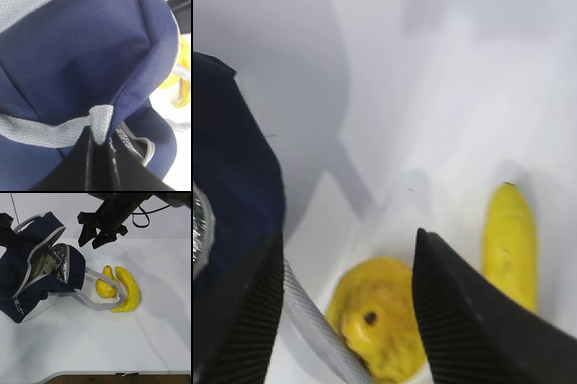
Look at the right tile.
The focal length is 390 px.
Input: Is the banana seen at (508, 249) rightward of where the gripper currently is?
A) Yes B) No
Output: A
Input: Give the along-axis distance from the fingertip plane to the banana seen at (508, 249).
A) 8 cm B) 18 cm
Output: A
